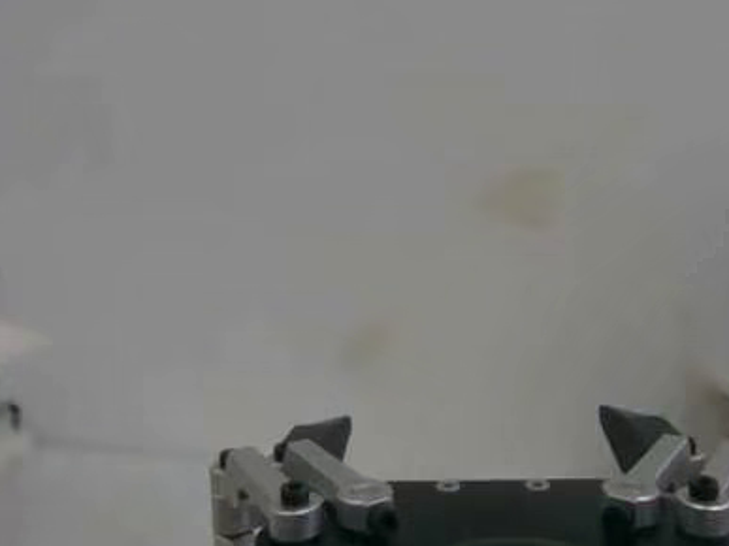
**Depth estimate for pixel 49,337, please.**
27.6 inches

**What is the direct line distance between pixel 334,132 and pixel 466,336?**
10.4 inches

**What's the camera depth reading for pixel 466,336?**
27.1 inches

